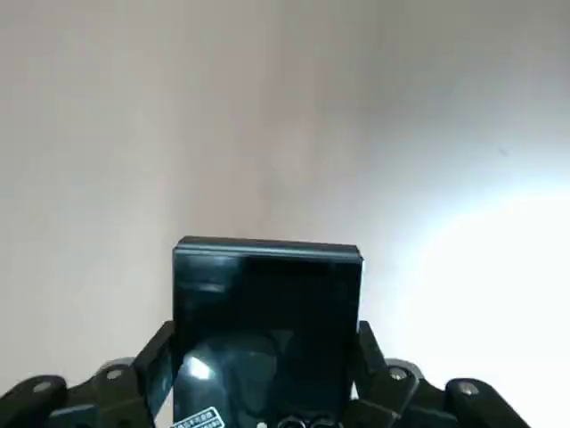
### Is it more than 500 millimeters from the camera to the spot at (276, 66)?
No

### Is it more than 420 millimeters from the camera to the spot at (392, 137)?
No

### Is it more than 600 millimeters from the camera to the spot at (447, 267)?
No

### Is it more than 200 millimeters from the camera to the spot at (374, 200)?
Yes

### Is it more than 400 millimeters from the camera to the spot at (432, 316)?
No

